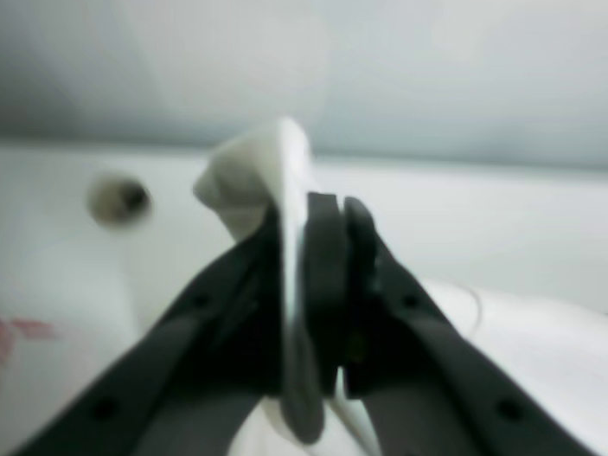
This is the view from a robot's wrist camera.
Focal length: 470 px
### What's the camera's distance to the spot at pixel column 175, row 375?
It's about 2.7 inches away.

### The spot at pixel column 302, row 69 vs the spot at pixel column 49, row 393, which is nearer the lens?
The closer one is the spot at pixel column 49, row 393.

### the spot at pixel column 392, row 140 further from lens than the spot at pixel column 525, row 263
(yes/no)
yes

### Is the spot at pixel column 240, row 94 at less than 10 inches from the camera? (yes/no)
no

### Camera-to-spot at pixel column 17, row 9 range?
Roughly 19.7 inches.

